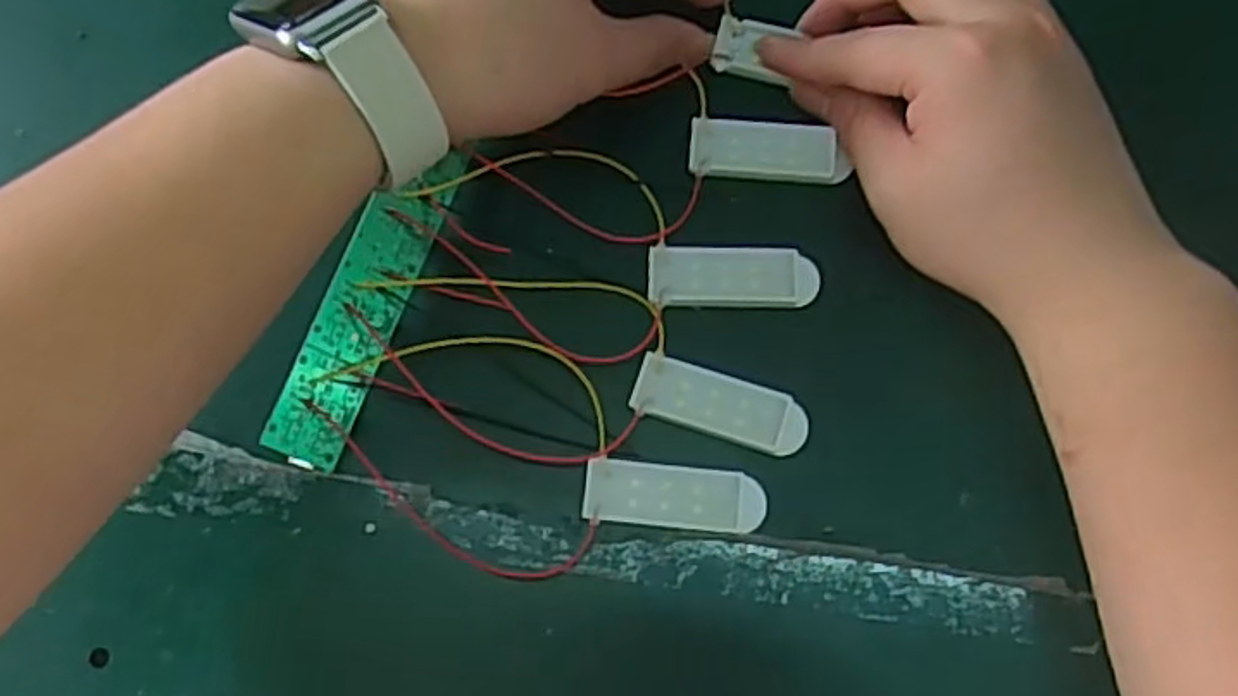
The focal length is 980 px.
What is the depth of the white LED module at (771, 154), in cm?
35.1
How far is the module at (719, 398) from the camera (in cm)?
32.7
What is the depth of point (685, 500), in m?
0.319
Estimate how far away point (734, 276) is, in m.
0.337
